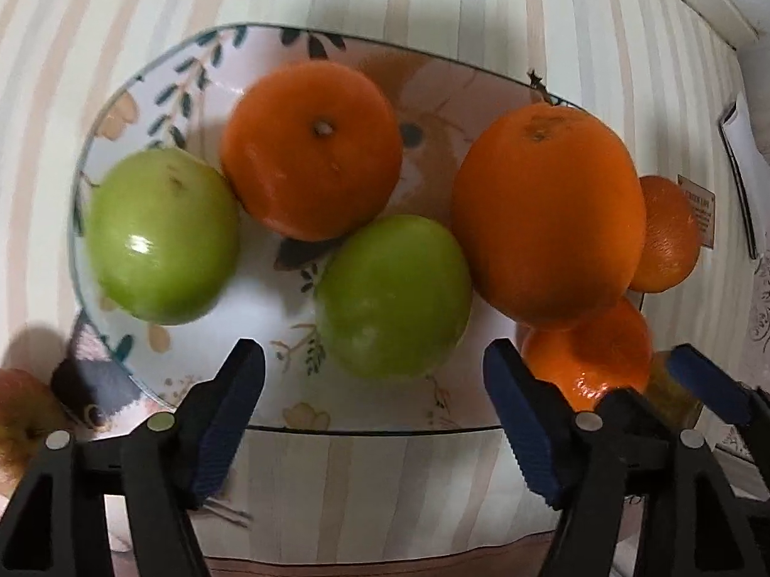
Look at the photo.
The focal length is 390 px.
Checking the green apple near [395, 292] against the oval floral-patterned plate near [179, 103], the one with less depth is the green apple.
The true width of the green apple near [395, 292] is 5.1 cm.
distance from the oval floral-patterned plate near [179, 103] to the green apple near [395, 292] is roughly 11.4 cm
